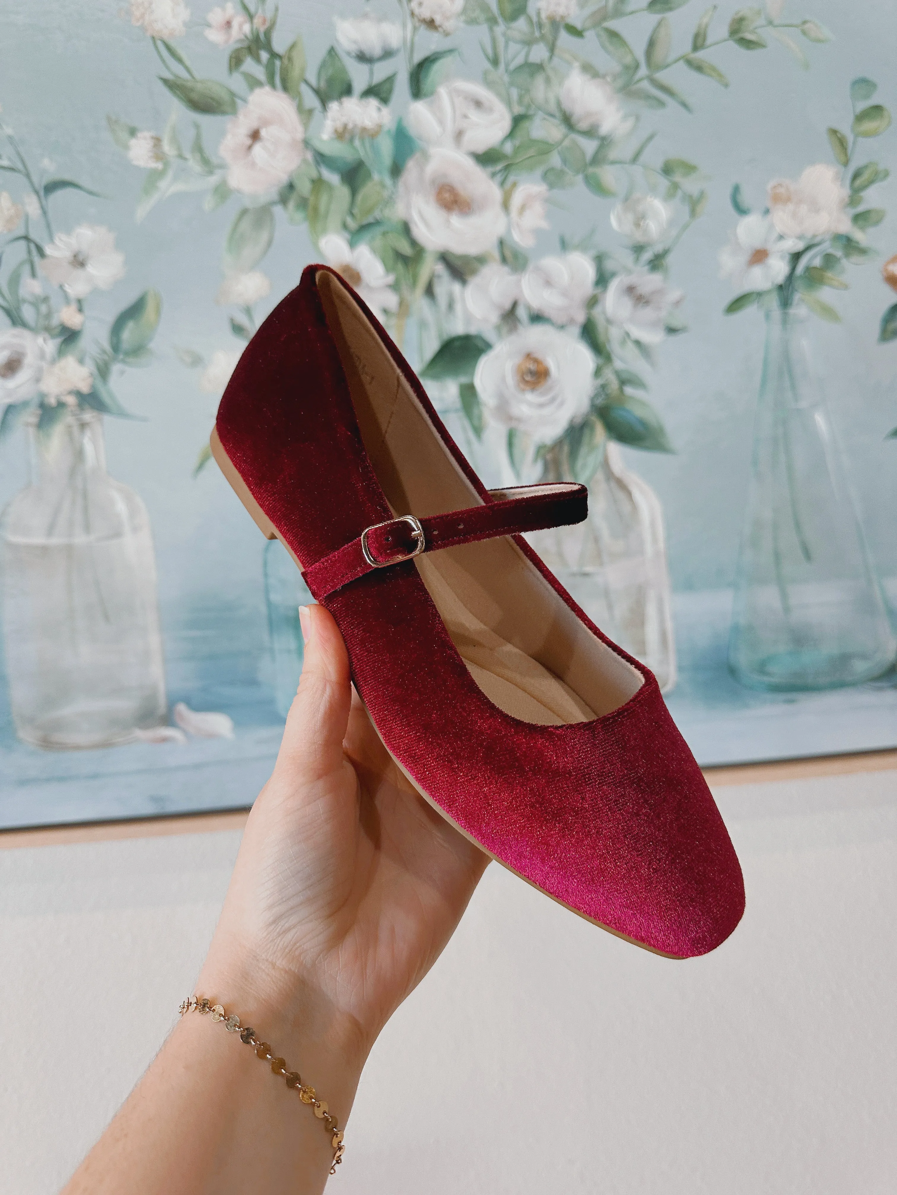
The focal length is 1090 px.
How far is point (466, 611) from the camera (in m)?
0.382
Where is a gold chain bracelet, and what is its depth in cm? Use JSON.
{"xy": [276, 1067], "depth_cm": 28.0}
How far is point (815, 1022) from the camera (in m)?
0.407
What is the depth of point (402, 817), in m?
0.360
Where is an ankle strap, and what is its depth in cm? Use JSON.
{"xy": [447, 532], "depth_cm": 29.5}
